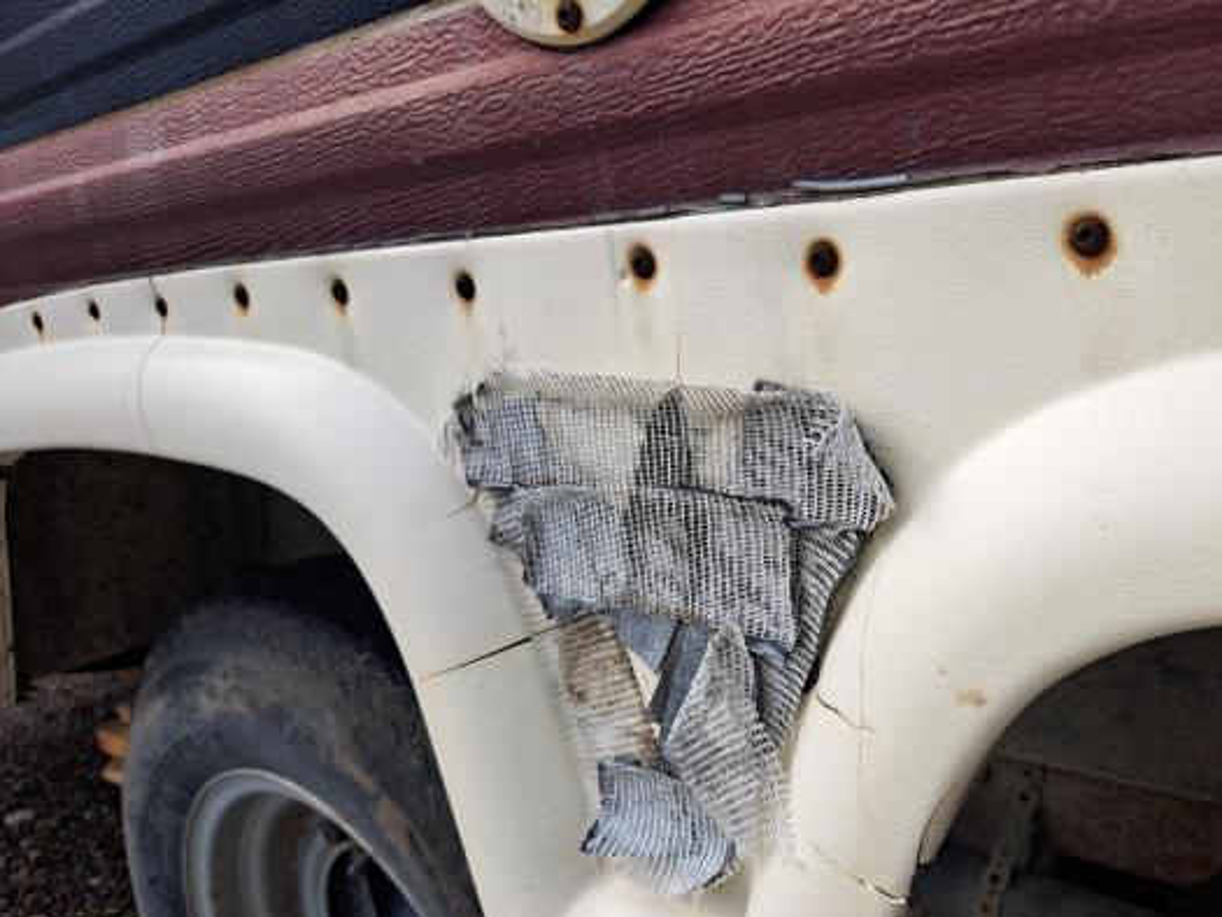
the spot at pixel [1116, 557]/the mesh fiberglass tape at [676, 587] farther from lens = The mesh fiberglass tape at [676, 587].
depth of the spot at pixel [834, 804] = 95.3 centimeters.
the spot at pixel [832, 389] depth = 93.4 centimeters.
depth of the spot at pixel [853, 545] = 93.3 centimeters.
